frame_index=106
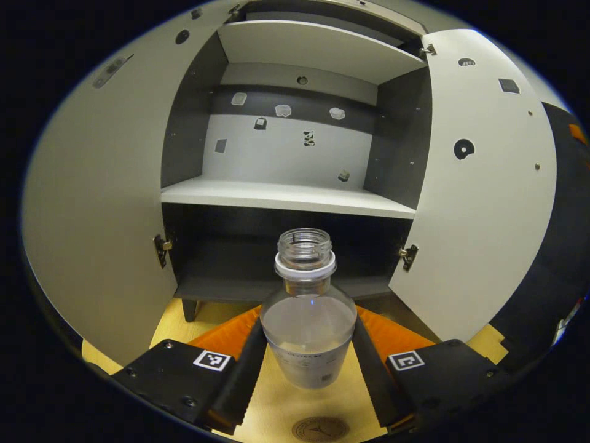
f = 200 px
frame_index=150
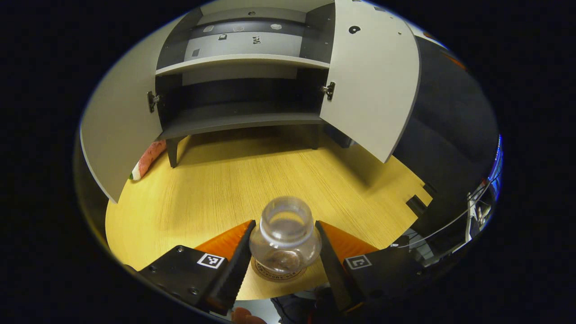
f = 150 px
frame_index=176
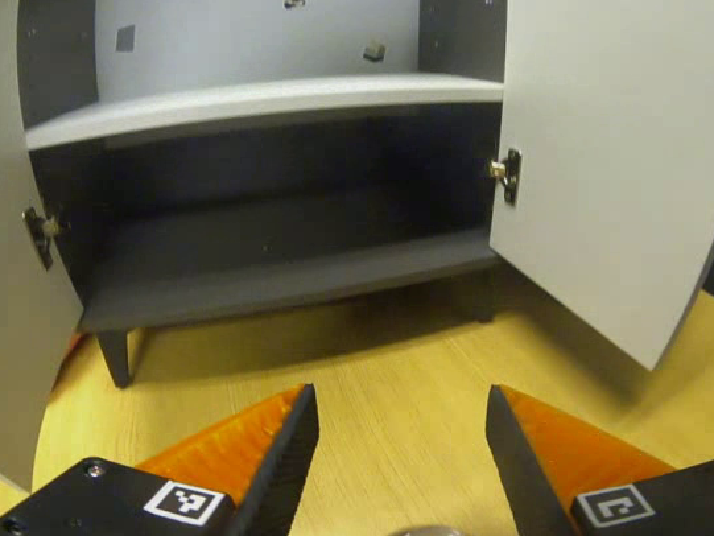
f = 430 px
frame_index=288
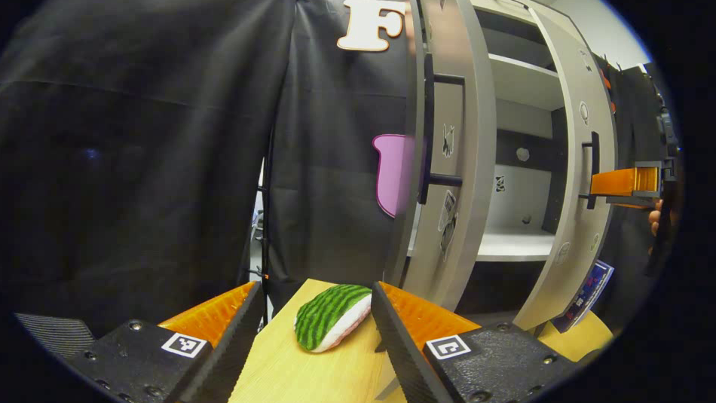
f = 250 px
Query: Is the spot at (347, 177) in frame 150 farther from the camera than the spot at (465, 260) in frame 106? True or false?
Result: True
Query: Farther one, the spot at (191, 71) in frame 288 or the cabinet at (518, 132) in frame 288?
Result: The cabinet at (518, 132) in frame 288
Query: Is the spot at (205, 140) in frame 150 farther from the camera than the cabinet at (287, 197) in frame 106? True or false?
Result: True
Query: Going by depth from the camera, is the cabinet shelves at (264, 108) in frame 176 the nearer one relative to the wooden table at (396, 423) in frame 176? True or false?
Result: True
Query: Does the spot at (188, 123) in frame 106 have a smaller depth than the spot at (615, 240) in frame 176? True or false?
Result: False
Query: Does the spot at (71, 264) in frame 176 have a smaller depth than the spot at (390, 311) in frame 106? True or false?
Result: True
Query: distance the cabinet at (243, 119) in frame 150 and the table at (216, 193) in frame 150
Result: Approximately 20.6 centimetres
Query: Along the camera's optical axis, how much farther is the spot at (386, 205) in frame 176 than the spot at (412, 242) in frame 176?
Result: Approximately 7.9 centimetres
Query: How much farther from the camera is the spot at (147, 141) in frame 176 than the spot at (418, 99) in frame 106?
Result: 19.0 centimetres
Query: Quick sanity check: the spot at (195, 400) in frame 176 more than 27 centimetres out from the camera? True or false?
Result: True
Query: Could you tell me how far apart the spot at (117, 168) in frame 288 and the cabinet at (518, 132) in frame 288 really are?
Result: Approximately 101.5 centimetres
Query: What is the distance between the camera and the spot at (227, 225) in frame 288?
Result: Approximately 59.5 centimetres
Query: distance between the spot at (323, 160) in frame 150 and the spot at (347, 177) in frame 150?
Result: Approximately 8.9 centimetres
